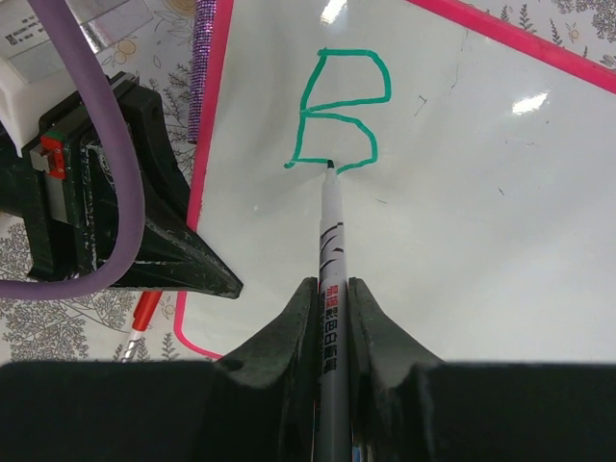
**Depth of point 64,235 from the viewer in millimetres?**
212 millimetres

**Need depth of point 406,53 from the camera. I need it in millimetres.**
150 millimetres

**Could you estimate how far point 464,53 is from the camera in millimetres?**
146 millimetres

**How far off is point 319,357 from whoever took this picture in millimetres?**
107 millimetres

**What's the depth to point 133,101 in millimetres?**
202 millimetres

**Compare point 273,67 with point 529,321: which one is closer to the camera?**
Point 273,67

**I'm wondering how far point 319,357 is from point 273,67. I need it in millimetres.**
113 millimetres

